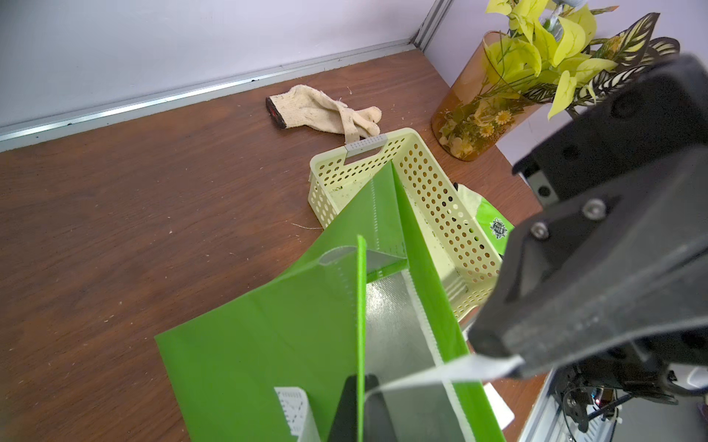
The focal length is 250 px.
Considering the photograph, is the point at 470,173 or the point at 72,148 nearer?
the point at 72,148

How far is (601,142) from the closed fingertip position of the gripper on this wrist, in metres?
0.13

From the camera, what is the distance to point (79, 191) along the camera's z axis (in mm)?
306

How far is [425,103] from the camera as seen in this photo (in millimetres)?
608

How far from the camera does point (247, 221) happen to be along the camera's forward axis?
1.186ft

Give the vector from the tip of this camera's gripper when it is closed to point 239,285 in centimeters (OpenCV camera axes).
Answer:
(-15.2, 0.7, 23.4)

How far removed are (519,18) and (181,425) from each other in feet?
2.08

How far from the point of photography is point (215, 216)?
349 mm

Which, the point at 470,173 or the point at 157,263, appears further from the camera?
the point at 470,173

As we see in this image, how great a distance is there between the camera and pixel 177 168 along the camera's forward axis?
0.35 metres

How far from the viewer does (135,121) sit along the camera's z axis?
1.180 feet

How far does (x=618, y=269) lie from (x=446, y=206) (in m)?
0.39

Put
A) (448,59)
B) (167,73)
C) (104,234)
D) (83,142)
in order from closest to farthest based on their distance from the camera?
(104,234) → (83,142) → (167,73) → (448,59)

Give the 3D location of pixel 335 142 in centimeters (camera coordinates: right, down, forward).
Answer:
(-3.4, -17.0, 46.6)

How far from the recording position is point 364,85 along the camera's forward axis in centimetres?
55.3

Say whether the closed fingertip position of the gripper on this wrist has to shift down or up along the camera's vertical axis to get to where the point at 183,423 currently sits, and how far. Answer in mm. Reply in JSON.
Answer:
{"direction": "down", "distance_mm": 132}

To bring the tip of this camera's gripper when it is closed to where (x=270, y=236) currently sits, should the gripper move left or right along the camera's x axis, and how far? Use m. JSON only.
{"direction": "left", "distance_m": 0.123}

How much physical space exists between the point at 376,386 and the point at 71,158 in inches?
18.17

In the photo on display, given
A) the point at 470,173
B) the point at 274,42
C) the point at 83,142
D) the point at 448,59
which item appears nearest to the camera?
the point at 83,142

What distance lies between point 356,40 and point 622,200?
62.9 cm

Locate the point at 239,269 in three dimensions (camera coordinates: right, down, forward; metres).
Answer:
(-0.156, 0.038, 0.336)

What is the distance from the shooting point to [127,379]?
10.31 inches

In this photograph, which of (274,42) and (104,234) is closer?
(104,234)

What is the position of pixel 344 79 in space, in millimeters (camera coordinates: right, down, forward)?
(-20, -326, 538)

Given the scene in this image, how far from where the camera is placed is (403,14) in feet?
1.90

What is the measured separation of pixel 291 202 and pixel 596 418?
0.66m

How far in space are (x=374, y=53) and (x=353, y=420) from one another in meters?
0.71
